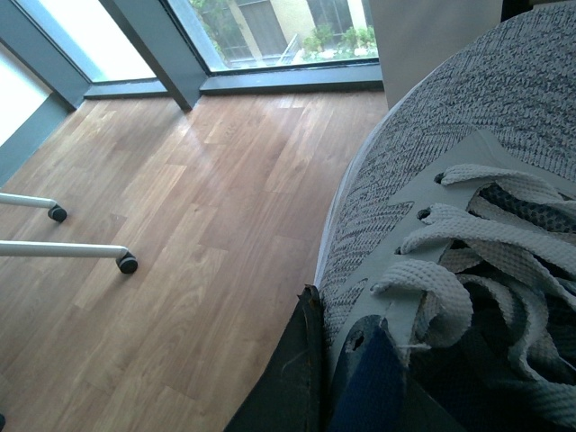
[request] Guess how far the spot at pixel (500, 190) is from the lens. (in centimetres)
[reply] 8.9 cm
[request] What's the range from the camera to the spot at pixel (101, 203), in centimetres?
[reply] 127.0 cm
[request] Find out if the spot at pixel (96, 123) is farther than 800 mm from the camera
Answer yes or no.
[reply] yes
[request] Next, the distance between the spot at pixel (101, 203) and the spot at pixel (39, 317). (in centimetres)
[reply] 41.6 cm
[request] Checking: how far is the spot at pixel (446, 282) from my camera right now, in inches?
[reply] 2.8 in
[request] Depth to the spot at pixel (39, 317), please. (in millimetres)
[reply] 1047 mm
